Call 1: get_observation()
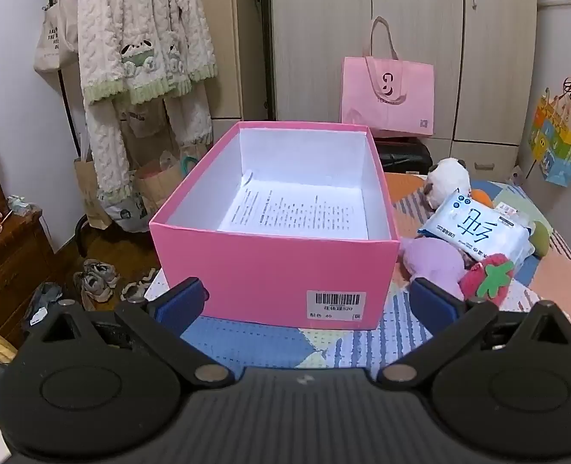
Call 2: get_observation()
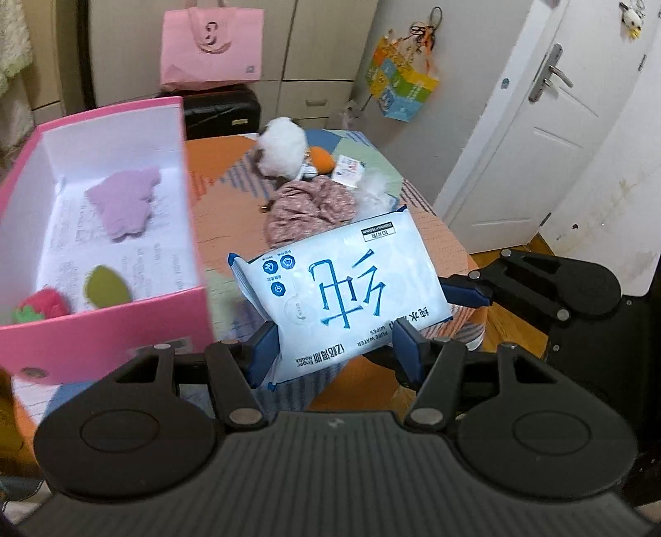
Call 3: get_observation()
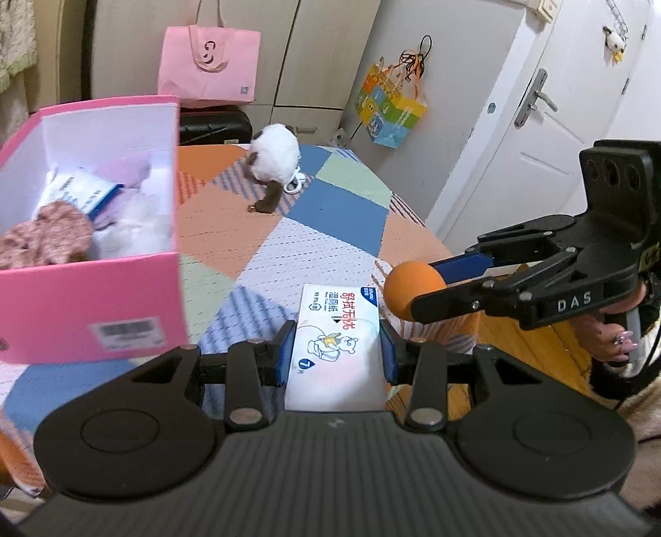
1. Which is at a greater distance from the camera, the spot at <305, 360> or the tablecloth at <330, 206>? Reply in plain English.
Of the two, the spot at <305, 360> and the tablecloth at <330, 206>, the farther is the tablecloth at <330, 206>.
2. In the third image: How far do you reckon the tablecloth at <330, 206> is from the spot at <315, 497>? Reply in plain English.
The Euclidean distance from the tablecloth at <330, 206> to the spot at <315, 497> measures 38.8 cm.
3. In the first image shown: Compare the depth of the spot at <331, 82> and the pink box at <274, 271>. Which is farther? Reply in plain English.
Checking the spot at <331, 82> against the pink box at <274, 271>, the farther from the camera turns out to be the spot at <331, 82>.
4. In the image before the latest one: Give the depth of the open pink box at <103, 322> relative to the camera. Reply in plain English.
Measured from the camera, the open pink box at <103, 322> is 13.5 cm away.
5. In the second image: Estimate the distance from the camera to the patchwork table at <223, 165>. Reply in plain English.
The camera is separated from the patchwork table at <223, 165> by 40.6 cm.
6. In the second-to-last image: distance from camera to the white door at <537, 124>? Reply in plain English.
Seen from the camera, the white door at <537, 124> lies at a depth of 80.8 cm.
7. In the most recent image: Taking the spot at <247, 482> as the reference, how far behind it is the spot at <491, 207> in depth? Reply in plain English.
The spot at <491, 207> sits deeper in the scene than the spot at <247, 482>, by 101.2 cm.
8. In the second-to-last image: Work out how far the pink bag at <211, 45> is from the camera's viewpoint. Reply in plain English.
The distance between the camera and the pink bag at <211, 45> comes out to 70.2 cm.
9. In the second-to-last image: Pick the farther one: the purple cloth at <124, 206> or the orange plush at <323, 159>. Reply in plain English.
Comparing the orange plush at <323, 159> and the purple cloth at <124, 206>, the more distant object is the orange plush.
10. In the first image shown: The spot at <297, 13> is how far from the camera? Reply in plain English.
In camera coordinates, the spot at <297, 13> has a depth of 90.8 cm.
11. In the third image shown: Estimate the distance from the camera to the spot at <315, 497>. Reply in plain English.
The spot at <315, 497> has a depth from the camera of 3.9 cm.
